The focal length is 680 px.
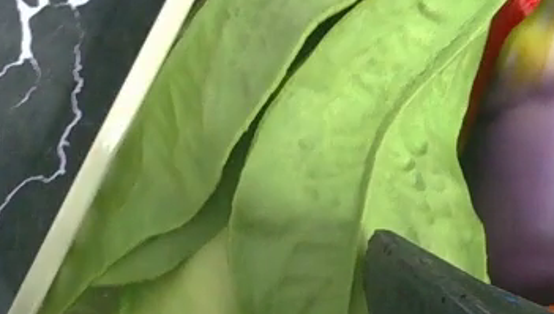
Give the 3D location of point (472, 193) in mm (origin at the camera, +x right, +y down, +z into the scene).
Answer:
(57, 11, 211)

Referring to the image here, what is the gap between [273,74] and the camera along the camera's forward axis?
156 mm

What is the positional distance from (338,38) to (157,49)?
0.137 feet

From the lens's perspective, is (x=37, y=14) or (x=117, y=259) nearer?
(x=117, y=259)

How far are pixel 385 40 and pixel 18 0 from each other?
0.134 meters

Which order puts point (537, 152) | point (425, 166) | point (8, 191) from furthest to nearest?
1. point (8, 191)
2. point (537, 152)
3. point (425, 166)

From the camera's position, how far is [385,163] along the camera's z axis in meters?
0.155

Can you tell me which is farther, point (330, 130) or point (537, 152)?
point (537, 152)

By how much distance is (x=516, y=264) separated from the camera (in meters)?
0.206

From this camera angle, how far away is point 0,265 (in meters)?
0.226

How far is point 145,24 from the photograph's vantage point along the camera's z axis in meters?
0.241

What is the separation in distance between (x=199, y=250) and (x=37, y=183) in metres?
0.096

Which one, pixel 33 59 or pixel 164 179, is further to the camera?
pixel 33 59

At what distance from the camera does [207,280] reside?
15.8 cm

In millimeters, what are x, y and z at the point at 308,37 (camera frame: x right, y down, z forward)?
(7, -28, 164)

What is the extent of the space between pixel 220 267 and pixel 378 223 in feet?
0.121

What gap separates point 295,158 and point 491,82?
0.084 meters

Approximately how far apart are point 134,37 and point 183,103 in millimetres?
88

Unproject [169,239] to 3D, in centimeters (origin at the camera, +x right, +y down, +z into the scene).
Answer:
(-2.5, 1.9, 15.9)

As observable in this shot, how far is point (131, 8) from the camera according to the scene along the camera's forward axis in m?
0.239

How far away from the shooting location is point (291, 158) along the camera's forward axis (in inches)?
5.93

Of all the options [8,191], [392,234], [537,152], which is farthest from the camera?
[8,191]

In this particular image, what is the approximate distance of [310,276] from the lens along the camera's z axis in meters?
0.149
